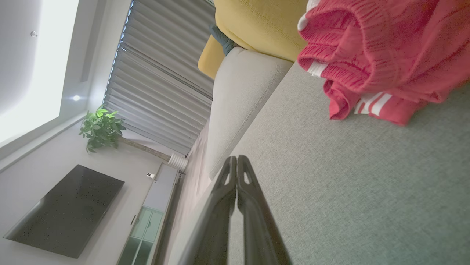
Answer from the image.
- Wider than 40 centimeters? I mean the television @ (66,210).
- Yes.
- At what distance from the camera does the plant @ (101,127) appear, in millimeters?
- Around 3063 millimeters.
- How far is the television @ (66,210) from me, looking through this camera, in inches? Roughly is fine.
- 86 inches, roughly.
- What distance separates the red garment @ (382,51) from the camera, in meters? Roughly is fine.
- 0.11 meters.
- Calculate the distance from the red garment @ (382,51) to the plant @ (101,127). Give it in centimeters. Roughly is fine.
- roughly 381 centimeters
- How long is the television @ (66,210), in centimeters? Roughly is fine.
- About 118 centimeters.
